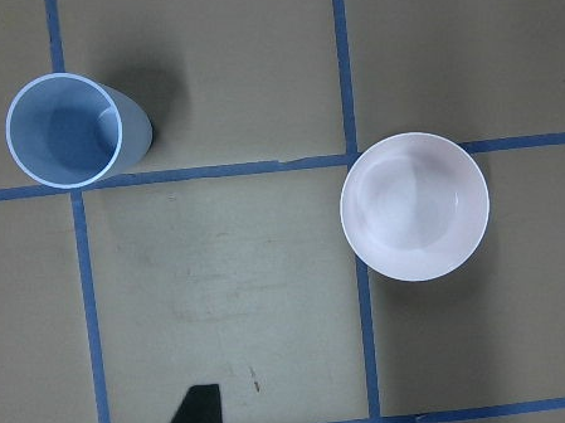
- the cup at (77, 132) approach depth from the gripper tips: 32.7 centimeters
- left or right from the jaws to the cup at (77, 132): left
